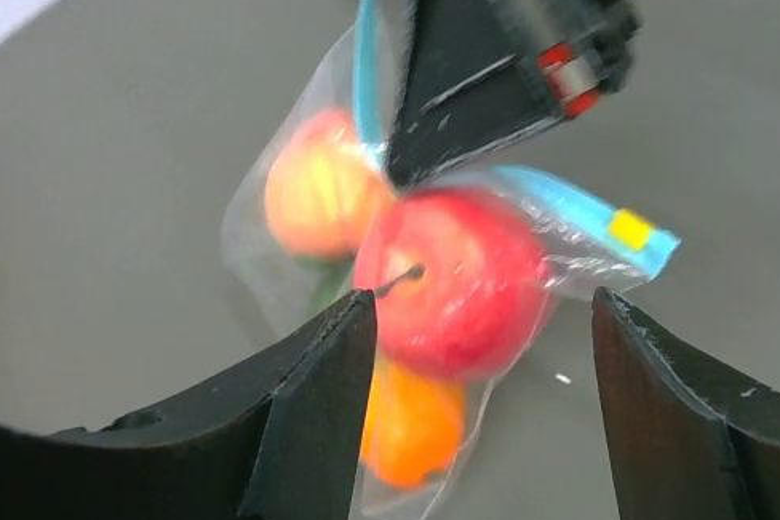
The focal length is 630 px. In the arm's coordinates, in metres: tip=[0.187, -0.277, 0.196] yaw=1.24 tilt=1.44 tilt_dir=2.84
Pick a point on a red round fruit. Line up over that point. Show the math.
Red round fruit: pixel (446, 288)
Where the gripper would land: (556, 461)
Offset right in the picture ≈ -0.024 m
Offset up in the picture ≈ 0.034 m
Picture right, in the arm's axes = (cos(yaw), sin(yaw)) = (cos(1.24), sin(1.24)) = (0.325, 0.946)
Picture up, in the arm's axes = (-sin(yaw), cos(yaw)) = (-0.946, 0.325)
Move = offset right × picture right + offset up × picture up = -0.024 × (0.325, 0.946) + 0.034 × (-0.946, 0.325) = (-0.040, -0.012) m
Target = tip + move = (0.187, -0.277) + (-0.040, -0.012) = (0.147, -0.289) m
Length of the move = √((-0.040)² + (-0.012)²) = 0.042 m
Lined up to begin with (within 0.02 m)? 0.042 ≥ 0.02, so no
